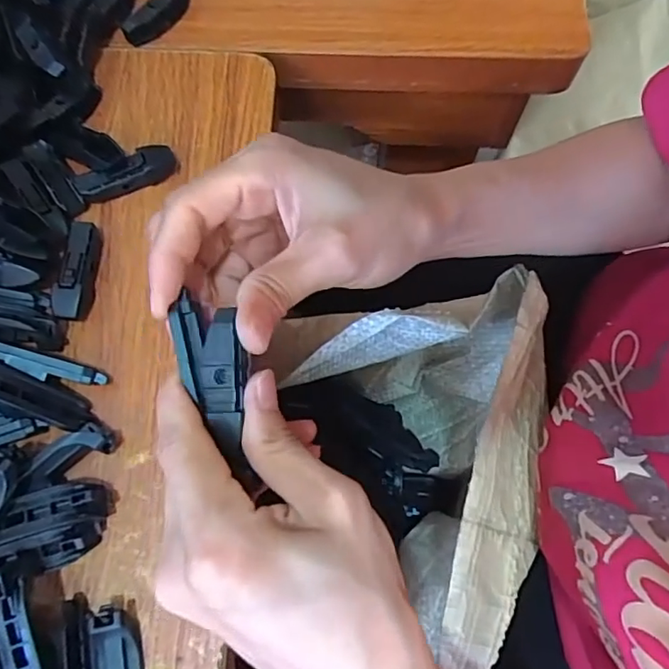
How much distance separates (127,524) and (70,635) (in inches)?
1.89

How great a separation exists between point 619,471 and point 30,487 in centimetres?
26.7

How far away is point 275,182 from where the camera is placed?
0.667 ft

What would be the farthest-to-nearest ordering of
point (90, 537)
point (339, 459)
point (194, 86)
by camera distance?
point (339, 459), point (194, 86), point (90, 537)

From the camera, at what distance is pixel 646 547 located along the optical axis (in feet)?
0.674

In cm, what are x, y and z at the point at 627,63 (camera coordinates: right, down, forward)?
(38.9, -36.0, 73.3)

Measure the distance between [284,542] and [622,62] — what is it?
0.818 m

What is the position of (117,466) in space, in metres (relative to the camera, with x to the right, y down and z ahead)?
(-0.105, 0.064, 0.268)

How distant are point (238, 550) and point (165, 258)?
0.335 feet

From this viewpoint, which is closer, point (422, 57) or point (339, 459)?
point (422, 57)

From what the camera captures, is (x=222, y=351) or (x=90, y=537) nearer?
(x=222, y=351)

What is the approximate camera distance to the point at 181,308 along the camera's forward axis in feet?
0.650

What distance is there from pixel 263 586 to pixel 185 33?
1.115 ft

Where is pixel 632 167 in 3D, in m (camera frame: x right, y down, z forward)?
(0.153, -0.086, 0.284)

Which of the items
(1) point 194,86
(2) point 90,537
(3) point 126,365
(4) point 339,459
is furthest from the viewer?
(4) point 339,459

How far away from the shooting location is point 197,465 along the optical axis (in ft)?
0.555

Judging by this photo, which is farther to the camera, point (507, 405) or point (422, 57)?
point (422, 57)

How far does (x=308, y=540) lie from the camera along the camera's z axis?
0.538ft

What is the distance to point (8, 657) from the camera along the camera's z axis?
0.221m

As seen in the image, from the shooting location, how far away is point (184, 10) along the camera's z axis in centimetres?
35.8

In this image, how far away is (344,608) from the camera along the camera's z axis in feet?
0.520

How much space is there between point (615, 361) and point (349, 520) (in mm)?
204

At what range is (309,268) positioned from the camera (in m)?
0.204
